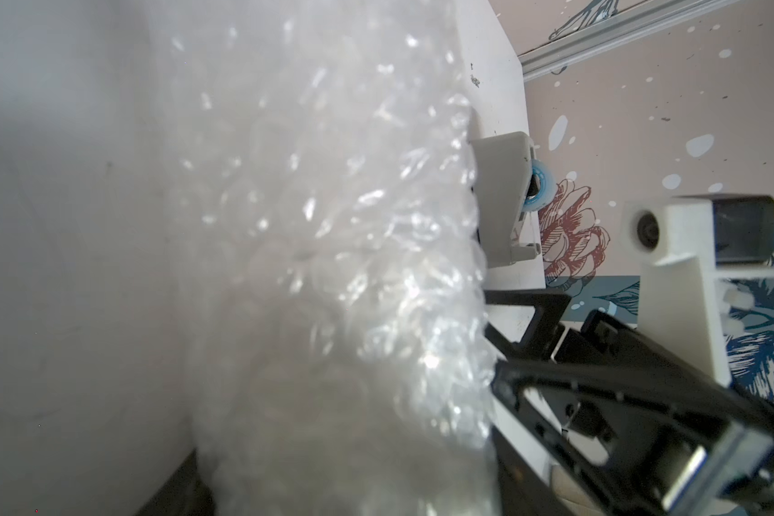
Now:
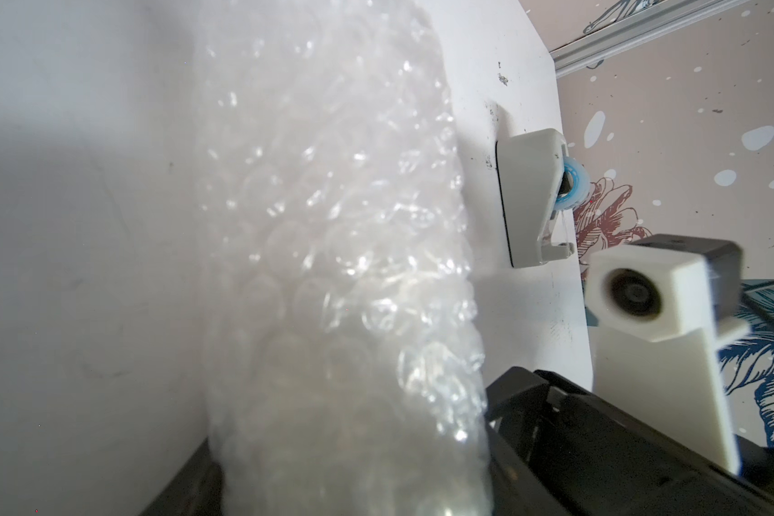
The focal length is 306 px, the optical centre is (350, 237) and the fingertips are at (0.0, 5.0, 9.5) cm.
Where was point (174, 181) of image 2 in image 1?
[114, 185]
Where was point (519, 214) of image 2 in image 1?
[490, 217]
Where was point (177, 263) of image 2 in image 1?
[119, 280]
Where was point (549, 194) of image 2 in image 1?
[519, 196]
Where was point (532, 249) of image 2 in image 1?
[503, 250]
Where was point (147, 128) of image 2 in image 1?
[82, 121]
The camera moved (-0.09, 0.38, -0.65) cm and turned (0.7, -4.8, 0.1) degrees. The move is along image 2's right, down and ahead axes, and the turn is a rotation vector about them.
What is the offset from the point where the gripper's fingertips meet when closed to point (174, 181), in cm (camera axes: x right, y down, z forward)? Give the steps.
In image 1: (114, 185)
Lens distortion: small
Corrected for the turn = (114, 185) rotated by (-0.7, 4.8, -0.1) degrees = (153, 192)
Shift in x = 153 - 174 = -21 px
Pixels from centre = 153 - 350 = -197 px
Depth = (focal length * move right - pixels from centre * move ahead) / shift = (306 * (-0.09) - (-197) * (-0.65)) / (-21) = (-27.54 - 128.05) / (-21) = -155.59 / (-21) = 7.4 cm
Right of the camera = (x - centre x) * depth / focal length = (174 - 350) * 7.4 / 306 = -4.3 cm
Down from the camera = (y - centre y) * depth / focal length = (181 - 237) * 7.4 / 306 = -1.4 cm
Offset = (right, down, depth) - fingertips = (-4.3, -1.4, 7.4) - (0.0, 5.0, 9.5) = (-4.3, -6.4, -2.1) cm
Between the fingers? no
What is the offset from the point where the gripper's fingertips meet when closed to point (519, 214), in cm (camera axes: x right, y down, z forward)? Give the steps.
In image 1: (490, 217)
Lens distortion: small
Corrected for the turn = (490, 217) rotated by (-0.7, 4.8, -0.1) degrees = (522, 220)
Shift in y = 220 - 214 = 6 px, too small to triangulate
Depth by eye ≈ 28.2 cm
Right of the camera = (x - centre x) * depth / focal length = (519 - 350) * 28.2 / 306 = 15.6 cm
Down from the camera = (y - centre y) * depth / focal length = (214 - 237) * 28.2 / 306 = -2.1 cm
Offset = (right, down, depth) - fingertips = (15.6, -2.1, 28.2) - (0.0, 5.0, 9.5) = (15.6, -7.1, 18.7) cm
Between the fingers? no
